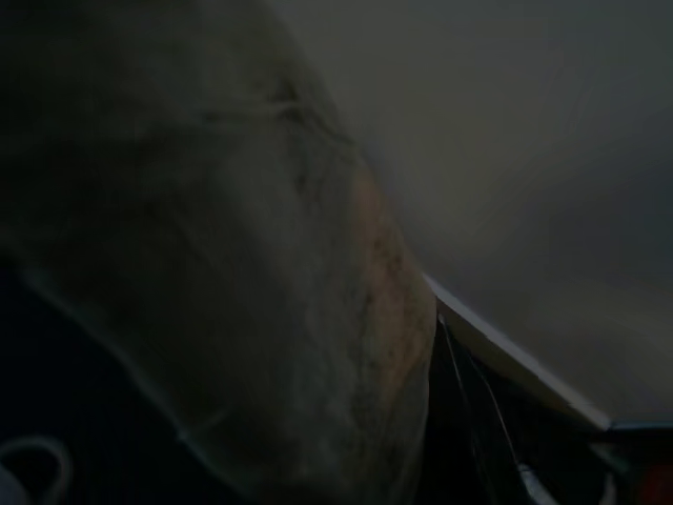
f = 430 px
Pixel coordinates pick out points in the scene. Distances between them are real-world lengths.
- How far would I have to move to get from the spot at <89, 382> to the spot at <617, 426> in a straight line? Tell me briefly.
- Just about 72.9 centimeters.
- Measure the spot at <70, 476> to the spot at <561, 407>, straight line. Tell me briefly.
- Around 73.4 centimeters.
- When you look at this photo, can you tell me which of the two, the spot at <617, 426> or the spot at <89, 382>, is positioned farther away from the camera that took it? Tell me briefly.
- That's the spot at <617, 426>.
